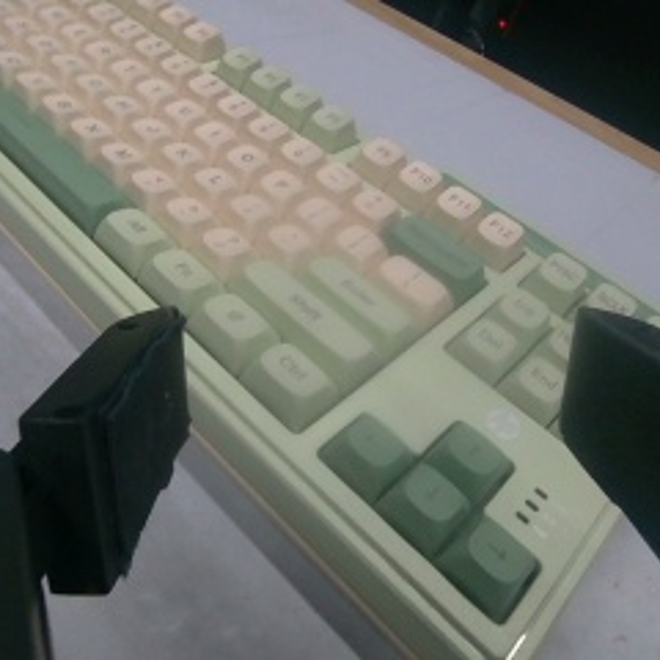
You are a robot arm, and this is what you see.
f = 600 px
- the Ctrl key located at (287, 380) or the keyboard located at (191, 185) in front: The Ctrl key.
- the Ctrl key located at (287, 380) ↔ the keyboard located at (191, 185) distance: 9.0 cm.
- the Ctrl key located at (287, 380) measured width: 2.1 cm.
